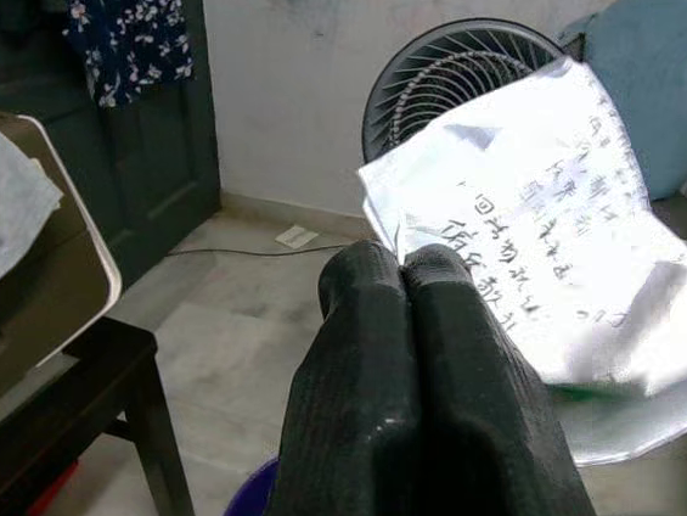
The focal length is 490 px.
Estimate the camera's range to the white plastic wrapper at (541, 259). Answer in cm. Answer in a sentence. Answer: The white plastic wrapper at (541, 259) is at a depth of 12.1cm.
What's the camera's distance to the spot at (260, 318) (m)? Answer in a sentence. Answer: The range from the camera to the spot at (260, 318) is 1.176m.
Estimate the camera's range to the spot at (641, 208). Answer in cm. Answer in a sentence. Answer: Looking through the camera, the spot at (641, 208) is about 11.9cm away.
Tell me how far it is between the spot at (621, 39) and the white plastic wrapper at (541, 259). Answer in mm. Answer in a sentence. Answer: As the crow flies, the spot at (621, 39) to the white plastic wrapper at (541, 259) is 1134mm.
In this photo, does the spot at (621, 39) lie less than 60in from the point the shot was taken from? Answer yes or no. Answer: yes
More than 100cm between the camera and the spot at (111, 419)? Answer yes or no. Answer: no
